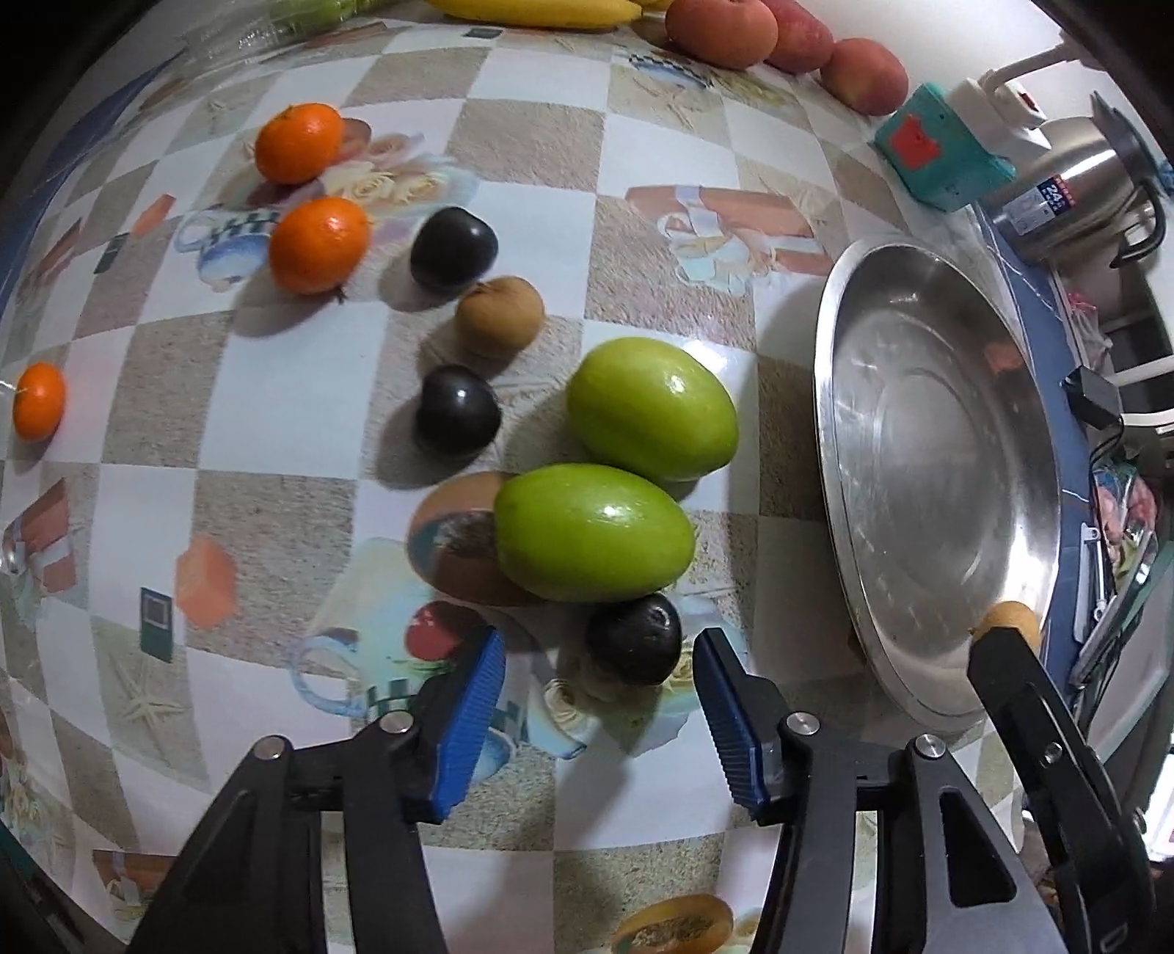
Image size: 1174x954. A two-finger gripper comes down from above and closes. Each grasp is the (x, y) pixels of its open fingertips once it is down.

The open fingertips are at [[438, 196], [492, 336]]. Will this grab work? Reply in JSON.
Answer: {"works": false, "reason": "blocked"}

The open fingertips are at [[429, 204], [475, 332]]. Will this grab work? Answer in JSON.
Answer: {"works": false, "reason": "blocked"}

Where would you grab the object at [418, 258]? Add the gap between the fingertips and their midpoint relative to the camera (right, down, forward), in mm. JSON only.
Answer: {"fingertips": [[403, 302], [495, 227]], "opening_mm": 43, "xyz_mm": [-48, -85, 127]}

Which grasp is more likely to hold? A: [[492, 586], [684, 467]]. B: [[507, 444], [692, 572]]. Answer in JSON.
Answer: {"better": "B", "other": "finger_hits_object"}

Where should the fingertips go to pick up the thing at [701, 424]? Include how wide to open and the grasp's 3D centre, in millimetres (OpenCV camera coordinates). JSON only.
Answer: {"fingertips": [[521, 438], [702, 546]], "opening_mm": 63, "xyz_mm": [6, -7, 130]}

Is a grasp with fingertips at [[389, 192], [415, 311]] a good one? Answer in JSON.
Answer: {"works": false, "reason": "slips"}

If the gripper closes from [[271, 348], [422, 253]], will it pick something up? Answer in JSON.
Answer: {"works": false, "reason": "slips"}

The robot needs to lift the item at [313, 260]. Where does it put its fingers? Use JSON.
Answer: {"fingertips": [[258, 310], [400, 222]]}

